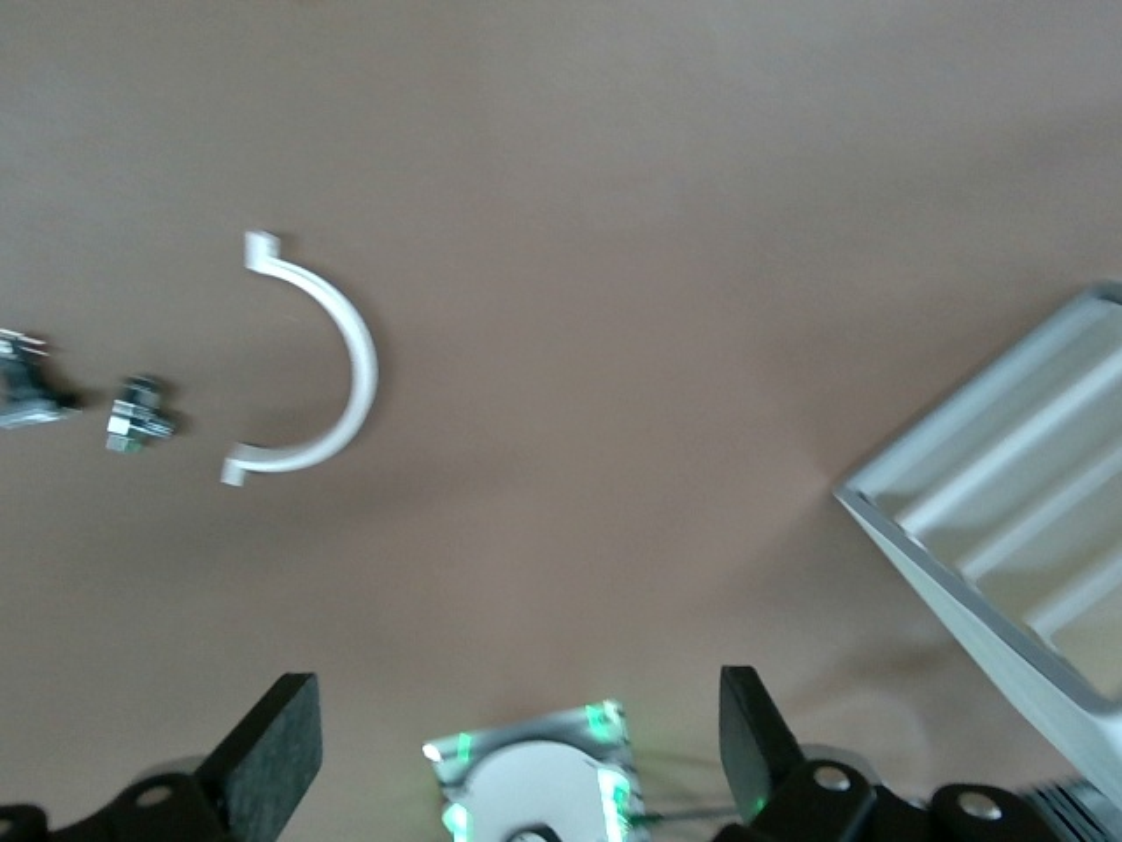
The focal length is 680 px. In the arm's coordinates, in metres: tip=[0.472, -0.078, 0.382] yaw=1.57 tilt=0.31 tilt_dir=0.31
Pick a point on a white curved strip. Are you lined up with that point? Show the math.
White curved strip: pixel (263, 246)
Where the gripper would land: (501, 323)
Gap right in the picture ≈ -0.164 m
Gap up in the picture ≈ 0.065 m
Picture right, in the arm's axes = (cos(yaw), sin(yaw)) = (cos(1.57), sin(1.57)) = (0.001, 1.000)
Picture up, in the arm's axes = (-sin(yaw), cos(yaw)) = (-1.000, 0.001)
Move = gap right · picture right + gap up · picture up = -0.164 · (0.001, 1.000) + 0.065 · (-1.000, 0.001) = (-0.065, -0.164) m
New position = tip + move = (0.472, -0.078) + (-0.065, -0.164) = (0.407, -0.242) m
Length of the move = √((-0.065)² + (-0.164)²) = 0.176 m
Lined up (within 0.02 m)? 0.176 ≥ 0.02, so no
